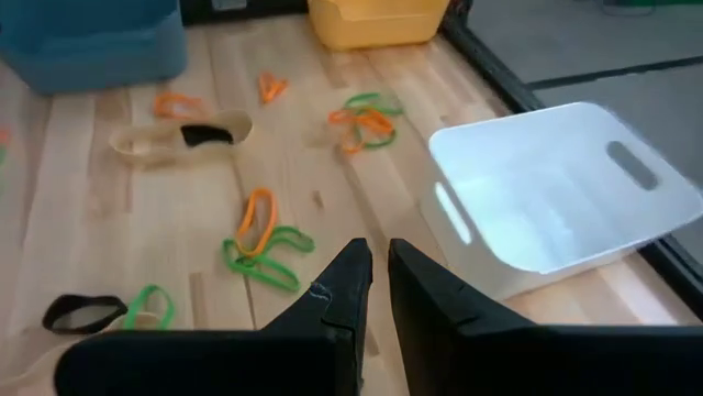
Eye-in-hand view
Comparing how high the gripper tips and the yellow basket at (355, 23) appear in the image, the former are lower.
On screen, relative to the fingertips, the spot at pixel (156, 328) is lower.
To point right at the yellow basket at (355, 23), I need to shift 0.5 centimeters to the left and 10.3 centimeters up.
